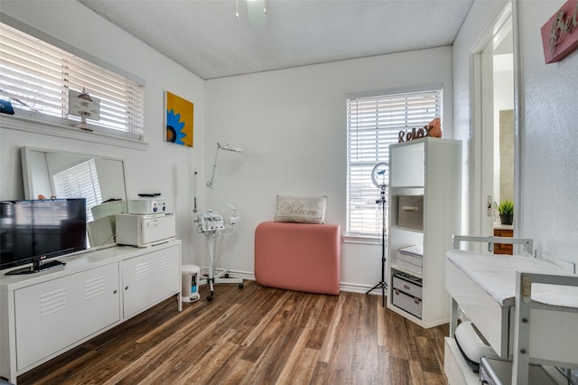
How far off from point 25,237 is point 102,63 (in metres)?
1.57

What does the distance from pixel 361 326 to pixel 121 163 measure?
265cm

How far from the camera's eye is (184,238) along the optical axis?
10.8 feet

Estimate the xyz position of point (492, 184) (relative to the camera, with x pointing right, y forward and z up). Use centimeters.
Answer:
(168, 213, 6)

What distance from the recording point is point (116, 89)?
246 centimetres

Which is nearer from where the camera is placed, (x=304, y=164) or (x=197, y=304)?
(x=197, y=304)

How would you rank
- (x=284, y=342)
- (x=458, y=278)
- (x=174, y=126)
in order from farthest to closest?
1. (x=174, y=126)
2. (x=284, y=342)
3. (x=458, y=278)

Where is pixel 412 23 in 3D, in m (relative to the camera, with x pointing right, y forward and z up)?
(1.13, 2.38, 1.56)

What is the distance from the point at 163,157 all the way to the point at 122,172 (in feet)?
1.82

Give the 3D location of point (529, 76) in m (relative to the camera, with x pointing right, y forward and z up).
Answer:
(1.22, 1.31, 0.59)

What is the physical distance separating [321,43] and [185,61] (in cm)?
163

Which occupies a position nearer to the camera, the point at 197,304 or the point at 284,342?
the point at 284,342

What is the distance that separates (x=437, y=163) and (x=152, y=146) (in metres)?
2.84

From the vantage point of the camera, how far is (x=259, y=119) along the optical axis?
338 cm

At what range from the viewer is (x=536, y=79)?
1252mm

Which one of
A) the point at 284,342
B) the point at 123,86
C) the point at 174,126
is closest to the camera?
the point at 284,342

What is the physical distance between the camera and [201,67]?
327 cm

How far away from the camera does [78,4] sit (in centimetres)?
211

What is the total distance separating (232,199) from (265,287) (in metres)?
1.22

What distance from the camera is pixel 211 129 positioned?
3604mm

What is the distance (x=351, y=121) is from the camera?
3076mm

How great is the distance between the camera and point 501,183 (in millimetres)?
3078

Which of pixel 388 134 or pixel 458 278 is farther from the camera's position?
pixel 388 134
